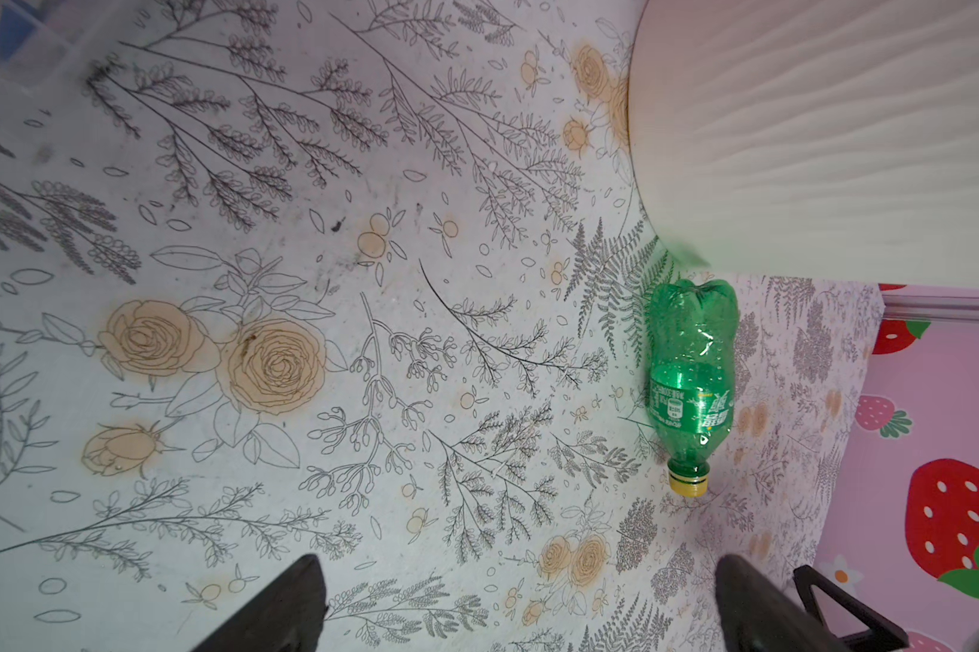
Hit the green bottle at [693, 315] sideways toward the nearest side edge of the frame. Which way is that, right or left?
A) right
B) left
-> A
If you guide a person sharing the camera's view toward the green bottle at [693, 315] by clock directions, with 12 straight ahead, is it closer to 3 o'clock or 9 o'clock?
A) 3 o'clock
B) 9 o'clock
-> A
